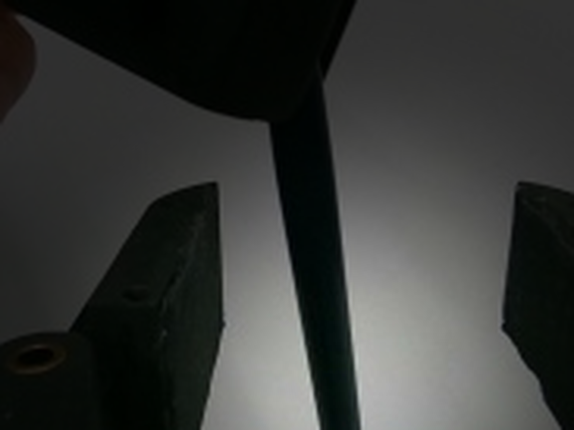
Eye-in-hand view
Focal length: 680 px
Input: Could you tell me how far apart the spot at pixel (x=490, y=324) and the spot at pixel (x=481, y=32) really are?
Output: 17.9 centimetres
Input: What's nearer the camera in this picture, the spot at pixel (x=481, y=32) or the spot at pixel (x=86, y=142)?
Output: the spot at pixel (x=86, y=142)
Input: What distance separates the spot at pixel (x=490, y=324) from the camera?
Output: 22.3 centimetres
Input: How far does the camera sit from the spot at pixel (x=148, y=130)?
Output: 29.3 centimetres
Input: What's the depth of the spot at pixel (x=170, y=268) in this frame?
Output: 7.9 centimetres
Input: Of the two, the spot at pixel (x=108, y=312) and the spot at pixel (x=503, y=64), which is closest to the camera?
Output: the spot at pixel (x=108, y=312)
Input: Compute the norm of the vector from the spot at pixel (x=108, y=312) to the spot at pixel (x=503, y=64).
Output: 29.2 centimetres
